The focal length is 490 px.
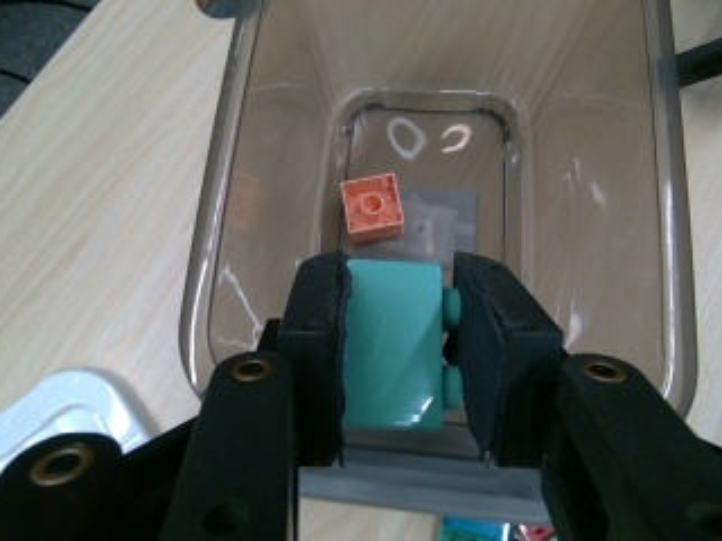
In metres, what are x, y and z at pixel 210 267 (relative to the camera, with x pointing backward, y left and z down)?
(-0.168, 0.051, -0.001)

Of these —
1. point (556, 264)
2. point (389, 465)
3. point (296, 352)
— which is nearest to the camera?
point (296, 352)

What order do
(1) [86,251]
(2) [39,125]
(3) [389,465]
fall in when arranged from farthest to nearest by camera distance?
(2) [39,125] → (1) [86,251] → (3) [389,465]

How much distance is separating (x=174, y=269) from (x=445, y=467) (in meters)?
0.22

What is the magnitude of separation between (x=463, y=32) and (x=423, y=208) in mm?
105

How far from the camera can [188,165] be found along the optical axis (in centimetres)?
32.6

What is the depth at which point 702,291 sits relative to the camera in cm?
28.2

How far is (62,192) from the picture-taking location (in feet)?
1.07

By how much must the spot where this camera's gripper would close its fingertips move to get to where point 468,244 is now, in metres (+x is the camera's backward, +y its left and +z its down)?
(-0.182, -0.055, -0.023)

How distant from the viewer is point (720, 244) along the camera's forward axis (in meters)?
0.29

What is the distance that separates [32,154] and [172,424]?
0.21m

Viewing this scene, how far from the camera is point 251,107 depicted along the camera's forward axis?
192mm

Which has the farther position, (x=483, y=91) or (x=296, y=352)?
(x=483, y=91)

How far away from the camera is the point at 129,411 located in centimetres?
27.7

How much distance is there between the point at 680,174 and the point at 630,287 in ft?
0.14

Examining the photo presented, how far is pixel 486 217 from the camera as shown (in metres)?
0.30

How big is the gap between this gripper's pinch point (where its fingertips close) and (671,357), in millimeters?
95

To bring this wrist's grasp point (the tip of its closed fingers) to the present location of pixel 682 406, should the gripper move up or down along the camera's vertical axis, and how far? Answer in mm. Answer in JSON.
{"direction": "down", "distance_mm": 33}

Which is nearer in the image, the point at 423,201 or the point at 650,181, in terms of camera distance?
the point at 650,181

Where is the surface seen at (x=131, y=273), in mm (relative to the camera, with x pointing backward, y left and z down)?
(-308, 145, 2)

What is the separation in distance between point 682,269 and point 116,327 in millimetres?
293

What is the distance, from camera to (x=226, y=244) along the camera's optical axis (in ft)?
0.58

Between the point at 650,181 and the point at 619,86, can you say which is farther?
the point at 619,86

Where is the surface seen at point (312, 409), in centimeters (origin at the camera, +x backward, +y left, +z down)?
(-7.6, 0.8, 2.2)

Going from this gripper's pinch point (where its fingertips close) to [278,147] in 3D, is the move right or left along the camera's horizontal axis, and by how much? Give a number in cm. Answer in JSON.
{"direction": "left", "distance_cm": 4.8}

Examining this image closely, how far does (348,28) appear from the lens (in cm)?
28.7

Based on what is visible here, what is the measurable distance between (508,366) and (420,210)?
23.5 centimetres
